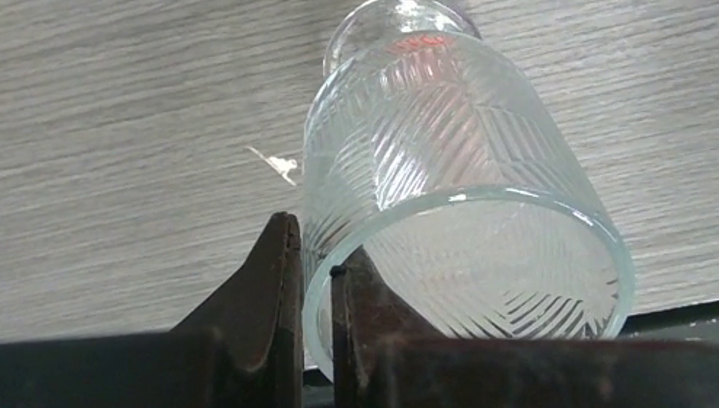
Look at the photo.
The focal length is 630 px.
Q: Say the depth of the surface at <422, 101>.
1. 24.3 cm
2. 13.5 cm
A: 2.
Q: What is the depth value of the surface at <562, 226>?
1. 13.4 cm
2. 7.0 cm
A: 1.
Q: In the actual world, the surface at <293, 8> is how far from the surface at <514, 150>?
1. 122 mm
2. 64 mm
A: 1.
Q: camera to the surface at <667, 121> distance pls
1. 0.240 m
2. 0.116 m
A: 1.
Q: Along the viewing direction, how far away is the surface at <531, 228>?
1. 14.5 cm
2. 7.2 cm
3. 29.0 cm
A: 1.
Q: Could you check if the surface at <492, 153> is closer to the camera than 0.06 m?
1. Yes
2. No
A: 2.
